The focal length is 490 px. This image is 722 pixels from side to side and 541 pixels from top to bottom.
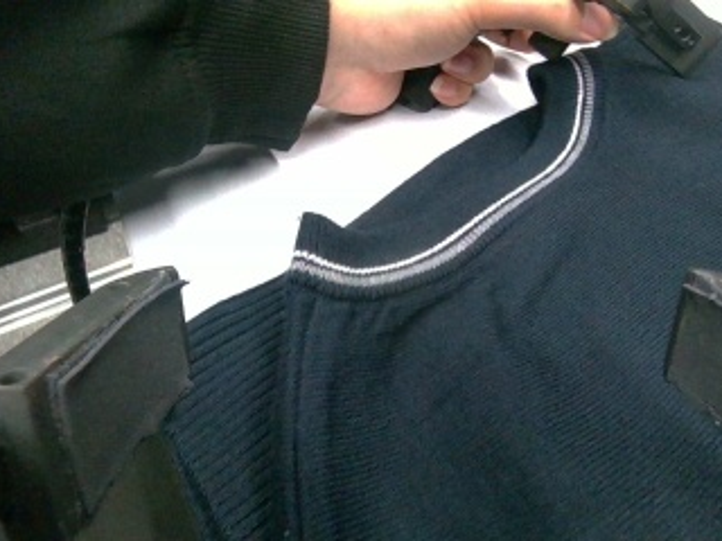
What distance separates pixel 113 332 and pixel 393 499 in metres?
0.08

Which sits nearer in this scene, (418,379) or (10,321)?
(418,379)

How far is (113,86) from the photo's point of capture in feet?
0.57

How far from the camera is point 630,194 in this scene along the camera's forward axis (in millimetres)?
195

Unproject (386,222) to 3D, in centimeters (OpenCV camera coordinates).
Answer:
(1.0, -1.9, 19.3)

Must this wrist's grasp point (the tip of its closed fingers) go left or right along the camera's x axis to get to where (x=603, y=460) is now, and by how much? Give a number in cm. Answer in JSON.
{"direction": "right", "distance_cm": 5.1}

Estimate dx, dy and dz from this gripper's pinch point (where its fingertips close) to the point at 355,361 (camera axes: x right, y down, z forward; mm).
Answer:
(-16, 18, 31)

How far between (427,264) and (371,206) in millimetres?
59

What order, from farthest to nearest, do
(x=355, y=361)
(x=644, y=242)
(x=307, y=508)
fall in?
(x=644, y=242), (x=355, y=361), (x=307, y=508)

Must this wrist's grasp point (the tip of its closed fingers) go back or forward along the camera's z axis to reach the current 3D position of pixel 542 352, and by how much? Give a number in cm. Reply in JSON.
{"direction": "forward", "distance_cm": 3.9}

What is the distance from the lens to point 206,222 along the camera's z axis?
21.8 cm

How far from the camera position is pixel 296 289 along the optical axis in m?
0.15

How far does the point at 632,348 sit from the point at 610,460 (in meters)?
0.04

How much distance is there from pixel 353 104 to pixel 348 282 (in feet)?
0.39

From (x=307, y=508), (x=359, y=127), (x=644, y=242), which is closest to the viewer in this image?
(x=307, y=508)

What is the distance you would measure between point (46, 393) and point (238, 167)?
0.633 ft

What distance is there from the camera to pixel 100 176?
7.51 inches

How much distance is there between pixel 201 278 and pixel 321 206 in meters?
0.06

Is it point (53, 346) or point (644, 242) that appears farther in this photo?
point (644, 242)

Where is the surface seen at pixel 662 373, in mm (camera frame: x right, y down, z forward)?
(91, 31, 143)

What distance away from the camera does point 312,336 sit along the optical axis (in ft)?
0.46

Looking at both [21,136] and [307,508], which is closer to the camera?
[307,508]

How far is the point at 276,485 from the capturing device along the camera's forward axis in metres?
0.12

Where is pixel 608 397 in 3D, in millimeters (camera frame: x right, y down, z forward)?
(72, 37, 139)

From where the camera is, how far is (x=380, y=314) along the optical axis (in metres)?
0.15

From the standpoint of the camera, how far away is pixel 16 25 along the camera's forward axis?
0.16m

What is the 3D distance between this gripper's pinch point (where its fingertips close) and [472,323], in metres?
0.05
